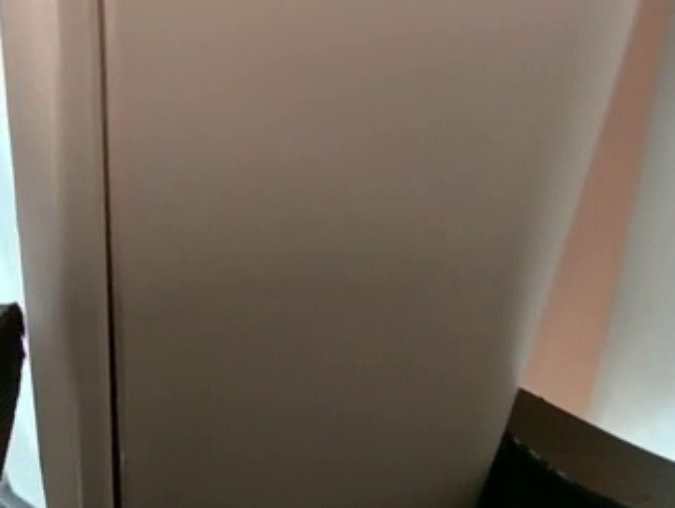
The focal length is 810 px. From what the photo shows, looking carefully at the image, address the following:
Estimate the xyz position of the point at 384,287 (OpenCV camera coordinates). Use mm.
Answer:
(4, 3, 77)

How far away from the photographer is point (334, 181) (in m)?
0.071

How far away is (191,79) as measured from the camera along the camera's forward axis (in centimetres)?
6.5

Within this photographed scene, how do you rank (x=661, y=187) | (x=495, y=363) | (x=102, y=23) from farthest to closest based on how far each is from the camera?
(x=661, y=187), (x=495, y=363), (x=102, y=23)

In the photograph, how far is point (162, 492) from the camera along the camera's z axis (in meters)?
0.084

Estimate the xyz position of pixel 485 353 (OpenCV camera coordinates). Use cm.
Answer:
(1.5, 1.0, 8.6)

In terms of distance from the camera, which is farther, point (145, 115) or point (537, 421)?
point (537, 421)

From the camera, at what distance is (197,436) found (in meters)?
0.081

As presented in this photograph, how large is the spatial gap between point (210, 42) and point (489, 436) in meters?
0.052

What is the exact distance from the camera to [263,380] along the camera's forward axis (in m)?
0.079

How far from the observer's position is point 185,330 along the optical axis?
0.248ft

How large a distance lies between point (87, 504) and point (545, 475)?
0.046 meters

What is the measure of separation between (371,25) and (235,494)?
0.049 metres

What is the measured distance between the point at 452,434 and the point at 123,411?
3.5cm

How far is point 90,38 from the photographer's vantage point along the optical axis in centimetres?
6.3

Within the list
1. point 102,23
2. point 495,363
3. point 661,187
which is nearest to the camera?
point 102,23

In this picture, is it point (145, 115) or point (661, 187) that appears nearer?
point (145, 115)

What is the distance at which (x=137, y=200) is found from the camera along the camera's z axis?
70mm

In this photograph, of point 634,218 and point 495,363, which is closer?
point 495,363

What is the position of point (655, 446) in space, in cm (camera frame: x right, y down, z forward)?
(6.5, 4.0, 18.2)

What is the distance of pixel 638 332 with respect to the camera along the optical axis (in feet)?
0.573
